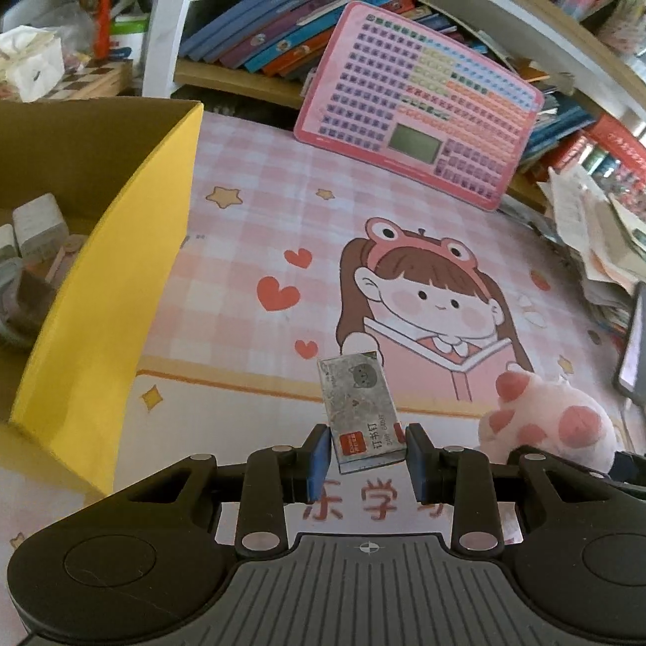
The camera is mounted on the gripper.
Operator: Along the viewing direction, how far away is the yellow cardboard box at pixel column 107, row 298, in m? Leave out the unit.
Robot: 0.129
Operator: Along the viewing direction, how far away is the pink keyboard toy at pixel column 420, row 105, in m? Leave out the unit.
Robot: 0.421
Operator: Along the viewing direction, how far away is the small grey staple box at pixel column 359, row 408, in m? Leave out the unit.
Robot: 0.152
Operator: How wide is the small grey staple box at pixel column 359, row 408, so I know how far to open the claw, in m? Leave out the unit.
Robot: 0.028
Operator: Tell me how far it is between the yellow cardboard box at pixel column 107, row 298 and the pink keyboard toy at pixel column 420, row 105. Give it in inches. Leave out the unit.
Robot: 17.9
